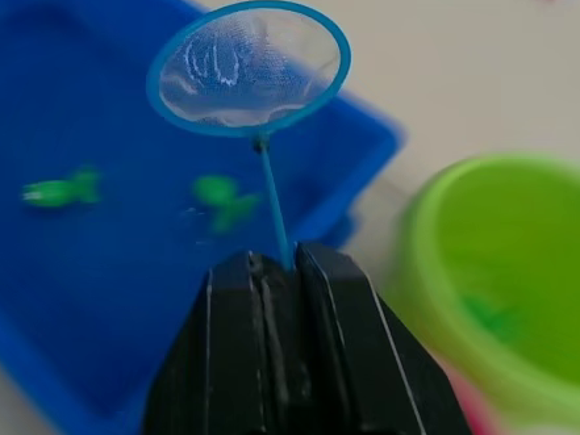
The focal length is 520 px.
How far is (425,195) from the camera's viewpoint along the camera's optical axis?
21.9 centimetres

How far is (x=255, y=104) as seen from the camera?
189 millimetres

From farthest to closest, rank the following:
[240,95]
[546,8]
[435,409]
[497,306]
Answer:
[546,8], [497,306], [240,95], [435,409]

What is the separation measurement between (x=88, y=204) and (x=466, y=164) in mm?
197

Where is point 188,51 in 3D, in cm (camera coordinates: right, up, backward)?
(-4.0, 6.6, -20.1)

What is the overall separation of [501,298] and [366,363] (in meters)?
0.23

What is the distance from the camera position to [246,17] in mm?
203

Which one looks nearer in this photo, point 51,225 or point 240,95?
point 240,95

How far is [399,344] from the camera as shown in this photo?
0.07 m

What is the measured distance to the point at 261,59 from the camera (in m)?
0.19

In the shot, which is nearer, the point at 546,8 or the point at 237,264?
the point at 237,264

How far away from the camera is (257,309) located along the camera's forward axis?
6.8 centimetres

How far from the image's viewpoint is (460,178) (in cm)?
22.5

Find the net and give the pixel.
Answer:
[246,67]

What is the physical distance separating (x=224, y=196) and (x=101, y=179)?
0.243 ft

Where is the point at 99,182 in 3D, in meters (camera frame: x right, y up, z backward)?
(-0.111, 0.021, -0.292)

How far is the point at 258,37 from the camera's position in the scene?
0.644ft

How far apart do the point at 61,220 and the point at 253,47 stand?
0.500ft
